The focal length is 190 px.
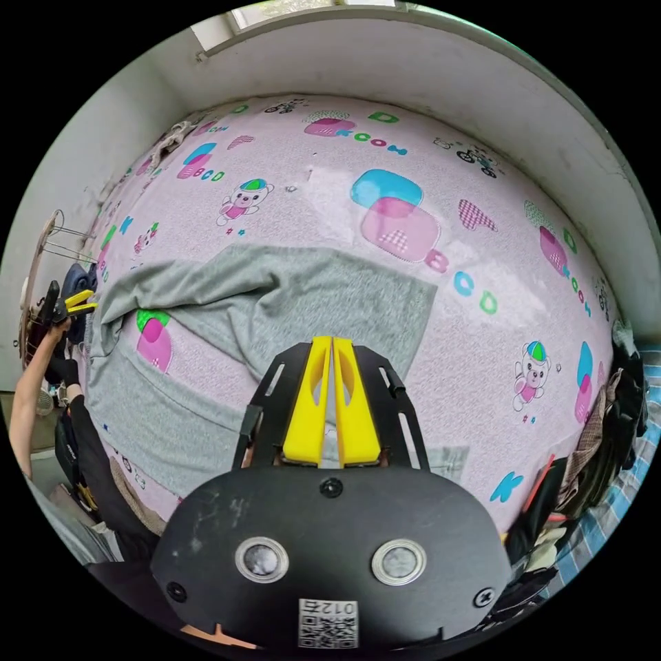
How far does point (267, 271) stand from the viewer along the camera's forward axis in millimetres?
245

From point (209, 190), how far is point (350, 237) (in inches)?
13.09

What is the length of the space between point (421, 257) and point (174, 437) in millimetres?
470

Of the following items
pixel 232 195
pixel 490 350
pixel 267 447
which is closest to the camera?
pixel 267 447

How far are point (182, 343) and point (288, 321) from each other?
184 millimetres

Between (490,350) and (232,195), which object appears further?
(232,195)

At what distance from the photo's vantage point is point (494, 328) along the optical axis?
21.6 centimetres

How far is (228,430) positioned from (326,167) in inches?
17.82

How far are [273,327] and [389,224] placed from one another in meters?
0.219

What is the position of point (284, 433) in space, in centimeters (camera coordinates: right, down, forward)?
(-1.6, 3.5, 6.4)

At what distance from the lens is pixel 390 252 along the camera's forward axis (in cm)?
24.1

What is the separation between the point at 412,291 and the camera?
0.761 feet

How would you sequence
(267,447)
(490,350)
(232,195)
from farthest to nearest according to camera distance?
(232,195), (490,350), (267,447)

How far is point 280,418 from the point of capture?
0.226ft

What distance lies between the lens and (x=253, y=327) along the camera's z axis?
24.5 cm

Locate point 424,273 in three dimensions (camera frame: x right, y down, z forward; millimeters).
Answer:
(128, -85, 233)

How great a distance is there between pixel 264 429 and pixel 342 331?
0.179 meters

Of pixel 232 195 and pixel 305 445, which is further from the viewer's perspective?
pixel 232 195

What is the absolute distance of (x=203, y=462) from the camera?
8.86 inches

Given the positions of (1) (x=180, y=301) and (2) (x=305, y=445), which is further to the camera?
(1) (x=180, y=301)

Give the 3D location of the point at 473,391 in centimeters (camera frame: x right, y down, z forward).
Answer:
(19.3, 7.3, 21.1)

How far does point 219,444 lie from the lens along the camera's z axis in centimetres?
22.6

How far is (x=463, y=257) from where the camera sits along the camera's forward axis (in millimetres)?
231
